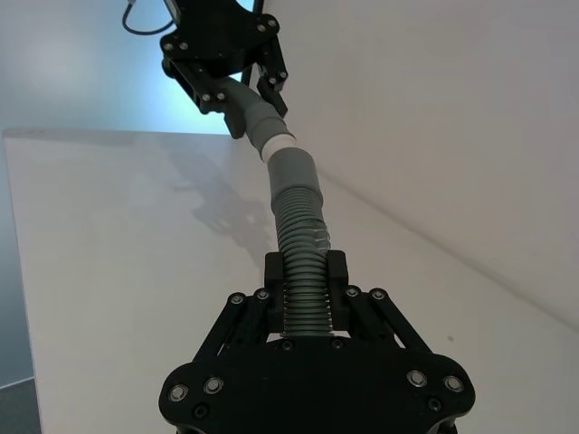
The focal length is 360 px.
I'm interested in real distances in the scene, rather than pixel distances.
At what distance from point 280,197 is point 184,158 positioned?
392 millimetres

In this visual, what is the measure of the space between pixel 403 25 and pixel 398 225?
0.265m

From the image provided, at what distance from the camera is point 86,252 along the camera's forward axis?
312 millimetres

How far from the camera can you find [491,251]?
397mm

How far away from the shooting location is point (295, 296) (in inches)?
6.08

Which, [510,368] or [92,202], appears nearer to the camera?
[510,368]

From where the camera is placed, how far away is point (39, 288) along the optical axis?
267 mm

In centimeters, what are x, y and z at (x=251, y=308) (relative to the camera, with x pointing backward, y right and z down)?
(-14.4, -1.6, 3.7)

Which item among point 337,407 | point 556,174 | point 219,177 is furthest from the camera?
point 219,177

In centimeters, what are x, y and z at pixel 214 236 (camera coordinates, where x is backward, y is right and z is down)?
(-37.4, -8.0, 2.0)

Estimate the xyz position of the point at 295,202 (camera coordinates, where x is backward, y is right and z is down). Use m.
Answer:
(-0.175, 0.002, -0.007)

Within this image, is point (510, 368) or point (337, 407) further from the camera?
point (510, 368)

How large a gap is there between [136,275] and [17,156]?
0.290 m

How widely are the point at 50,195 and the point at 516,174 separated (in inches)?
19.77

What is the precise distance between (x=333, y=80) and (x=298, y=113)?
0.364 feet

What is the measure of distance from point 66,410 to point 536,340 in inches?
14.01

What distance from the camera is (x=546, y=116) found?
0.347 m

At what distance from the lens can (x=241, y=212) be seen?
0.431 metres

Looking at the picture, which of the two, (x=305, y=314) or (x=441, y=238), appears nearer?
(x=305, y=314)

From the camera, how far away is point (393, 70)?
0.487 metres

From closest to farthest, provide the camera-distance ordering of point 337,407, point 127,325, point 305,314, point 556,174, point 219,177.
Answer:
point 337,407 < point 305,314 < point 127,325 < point 556,174 < point 219,177

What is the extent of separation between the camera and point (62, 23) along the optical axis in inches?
21.40

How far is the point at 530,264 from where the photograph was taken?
0.364 meters
